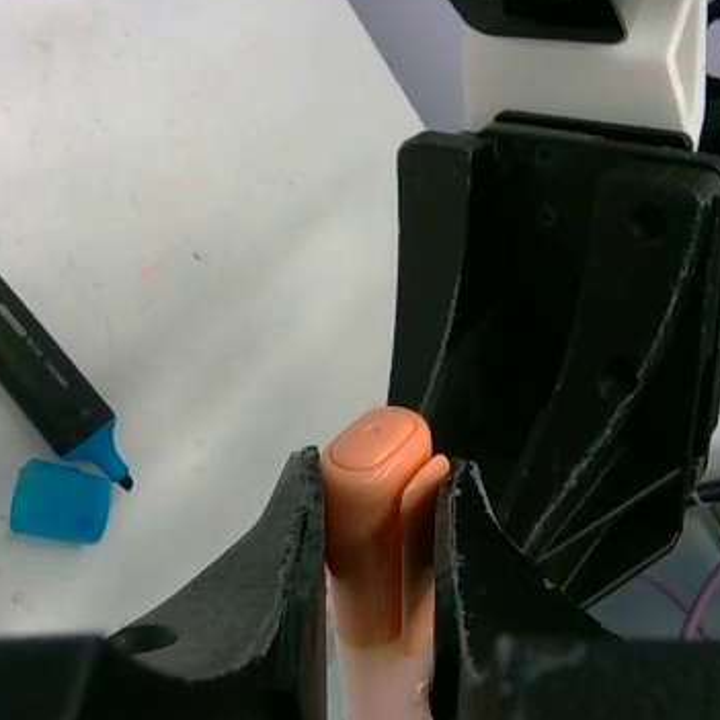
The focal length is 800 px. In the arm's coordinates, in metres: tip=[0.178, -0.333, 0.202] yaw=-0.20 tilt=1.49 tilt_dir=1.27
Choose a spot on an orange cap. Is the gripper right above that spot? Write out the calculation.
Orange cap: pixel (384, 476)
Where the gripper would land: (405, 470)
Error right in the picture ~ -0.015 m
Error up in the picture ~ -0.009 m
Picture right, in the arm's axes = (cos(yaw), sin(yaw)) = (cos(-0.20), sin(-0.20)) = (0.980, -0.199)
Picture up, in the arm's axes = (-sin(yaw), cos(yaw)) = (0.199, 0.980)
Move = error right * picture right + error up * picture up = -0.015 * (0.980, -0.199) + (-0.009) * (0.199, 0.980) = (-0.016, -0.006) m
New position = tip + move = (0.178, -0.333) + (-0.016, -0.006) = (0.162, -0.339) m
Length of the move = sqrt((-0.016)**2 + (-0.006)**2) = 0.017 m
Lined up (within 0.02 m)? 0.017 < 0.02, so yes
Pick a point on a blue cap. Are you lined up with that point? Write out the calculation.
Blue cap: pixel (60, 501)
Where the gripper would land: (405, 470)
Error right in the picture ~ 0.020 m (measured parallel to the ground, though from here the point appears left of the landing spot)
Error up in the picture ~ 0.050 m (measured parallel to the ground, though from here the point appears below the landing spot)
Picture right, in the arm's axes = (cos(yaw), sin(yaw)) = (cos(-0.20), sin(-0.20)) = (0.980, -0.199)
Picture up, in the arm's axes = (-sin(yaw), cos(yaw)) = (0.199, 0.980)
Move = error right * picture right + error up * picture up = 0.020 * (0.980, -0.199) + 0.050 * (0.199, 0.980) = (0.030, 0.045) m
New position = tip + move = (0.178, -0.333) + (0.030, 0.045) = (0.208, -0.288) m
Length of the move = sqrt(0.030**2 + 0.045**2) = 0.054 m
Lined up (within 0.02 m)? 0.054 >= 0.02, so no
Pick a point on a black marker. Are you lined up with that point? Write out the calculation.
Black marker: pixel (23, 357)
Where the gripper would land: (405, 470)
Error right in the picture ~ -0.009 m
Error up in the picture ~ 0.095 m
Picture right, in the arm's axes = (cos(yaw), sin(yaw)) = (cos(-0.20), sin(-0.20)) = (0.980, -0.199)
Picture up, in the arm's axes = (-sin(yaw), cos(yaw)) = (0.199, 0.980)
Move = error right * picture right + error up * picture up = -0.009 * (0.980, -0.199) + 0.095 * (0.199, 0.980) = (0.010, 0.095) m
New position = tip + move = (0.178, -0.333) + (0.010, 0.095) = (0.188, -0.238) m
Length of the move = sqrt(0.010**2 + 0.095**2) = 0.096 m
Lined up (within 0.02 m)? 0.096 >= 0.02, so no
